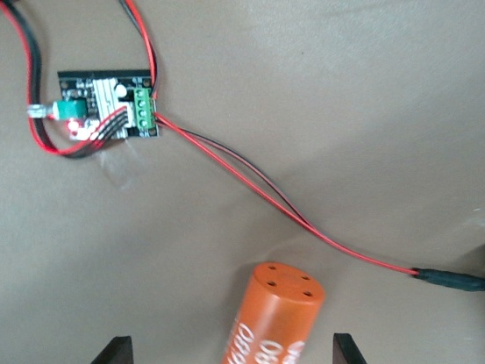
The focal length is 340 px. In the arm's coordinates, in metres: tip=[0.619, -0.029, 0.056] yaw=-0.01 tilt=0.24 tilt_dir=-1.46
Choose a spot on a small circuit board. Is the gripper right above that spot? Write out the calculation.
Small circuit board: at (92, 94)
Spot straight below the gripper: (237, 276)
Offset right in the picture ≈ -0.071 m
Offset up in the picture ≈ 0.116 m
Picture right, in the arm's axes = (cos(yaw), sin(yaw)) = (cos(-0.01), sin(-0.01)) = (1.000, -0.010)
Picture up, in the arm's axes = (-sin(yaw), cos(yaw)) = (0.010, 1.000)
Move = offset right × picture right + offset up × picture up = -0.071 × (1.000, -0.010) + 0.116 × (0.010, 1.000) = (-0.070, 0.117) m
Target = tip + move = (0.619, -0.029) + (-0.070, 0.117) = (0.549, 0.088) m
Length of the move = √((-0.070)² + 0.117²) = 0.136 m
Lined up (within 0.02 m)? 0.136 ≥ 0.02, so no
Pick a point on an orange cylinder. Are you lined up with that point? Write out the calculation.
Orange cylinder: at (283, 298)
Spot straight below the gripper: (237, 276)
Offset right in the picture ≈ 0.026 m
Offset up in the picture ≈ 0.007 m (measured in the arm's xy plane; from this camera angle, the point appears below the landing spot)
Picture right, in the arm's axes = (cos(yaw), sin(yaw)) = (cos(-0.01), sin(-0.01)) = (1.000, -0.010)
Picture up, in the arm's axes = (-sin(yaw), cos(yaw)) = (0.010, 1.000)
Move = offset right × picture right + offset up × picture up = 0.026 × (1.000, -0.010) + 0.007 × (0.010, 1.000) = (0.026, 0.007) m
Target = tip + move = (0.619, -0.029) + (0.026, 0.007) = (0.645, -0.022) m
Length of the move = √(0.026² + 0.007²) = 0.027 m
Lined up (within 0.02 m)? 0.027 ≥ 0.02, so no
